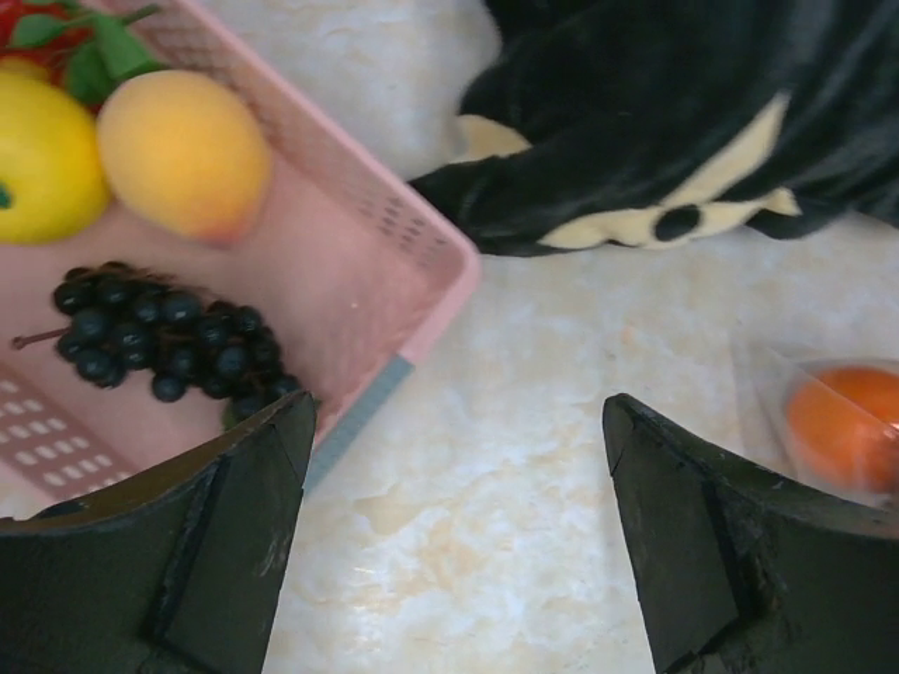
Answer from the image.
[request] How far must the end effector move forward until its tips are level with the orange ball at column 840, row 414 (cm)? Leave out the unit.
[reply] 10.3
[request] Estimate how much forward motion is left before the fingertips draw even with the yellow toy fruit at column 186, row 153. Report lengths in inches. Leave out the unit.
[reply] 5.8
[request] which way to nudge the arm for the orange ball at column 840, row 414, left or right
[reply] right
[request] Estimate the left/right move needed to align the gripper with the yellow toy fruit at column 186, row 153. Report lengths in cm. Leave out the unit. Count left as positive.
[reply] 12.9
